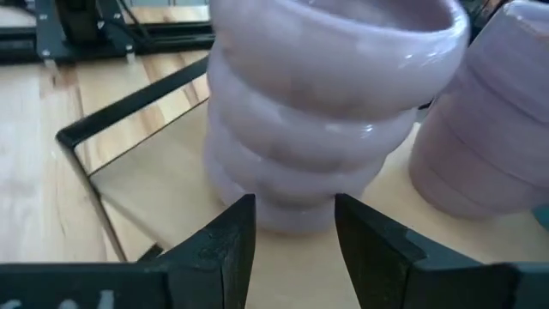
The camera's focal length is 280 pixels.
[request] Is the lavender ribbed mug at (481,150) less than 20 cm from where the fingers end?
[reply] yes
